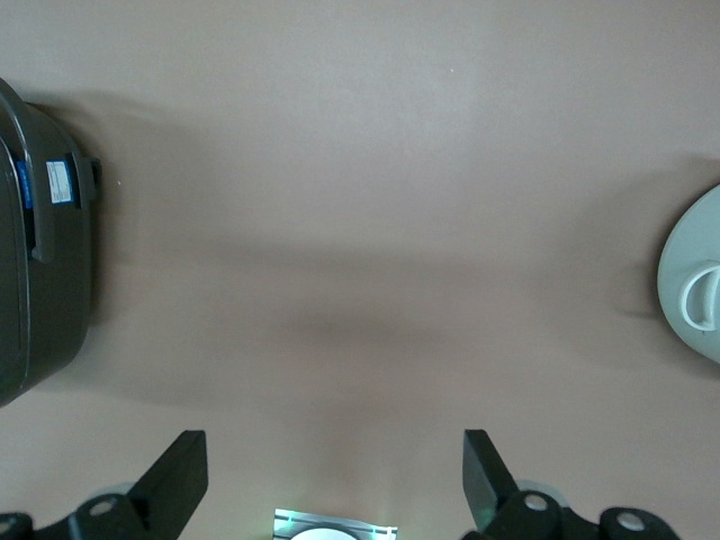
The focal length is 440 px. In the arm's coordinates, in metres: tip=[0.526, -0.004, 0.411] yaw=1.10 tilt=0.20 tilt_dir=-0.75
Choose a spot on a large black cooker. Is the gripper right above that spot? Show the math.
Large black cooker: at (39, 241)
Where the gripper would land: (372, 233)
Gap right in the picture ~ -0.334 m
Gap up in the picture ~ 0.022 m
Picture right, in the arm's axes = (cos(yaw), sin(yaw)) = (cos(1.10), sin(1.10)) = (0.454, 0.891)
Picture up, in the arm's axes = (-sin(yaw), cos(yaw)) = (-0.891, 0.454)
Move = gap right * picture right + gap up * picture up = -0.334 * (0.454, 0.891) + 0.022 * (-0.891, 0.454) = (-0.171, -0.288) m
Target = tip + move = (0.526, -0.004) + (-0.171, -0.288) = (0.355, -0.292) m
Length of the move = sqrt((-0.171)**2 + (-0.288)**2) = 0.335 m
Lined up (within 0.02 m)? 0.335 >= 0.02, so no
